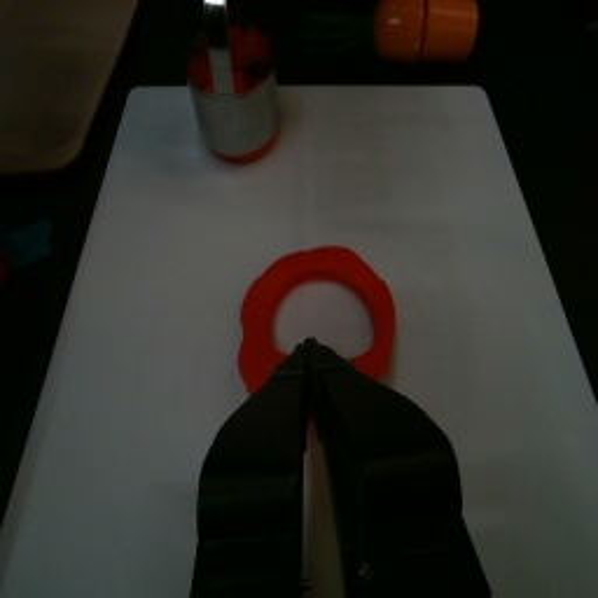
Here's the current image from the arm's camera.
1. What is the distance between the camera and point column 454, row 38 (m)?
0.273 metres.
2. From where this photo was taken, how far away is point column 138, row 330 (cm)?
20.1 centimetres.
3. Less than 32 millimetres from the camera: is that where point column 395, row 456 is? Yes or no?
No.
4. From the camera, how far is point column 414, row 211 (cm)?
22.9 centimetres.
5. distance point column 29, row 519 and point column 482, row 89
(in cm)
34.8 centimetres.
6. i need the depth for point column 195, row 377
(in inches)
7.4 inches.
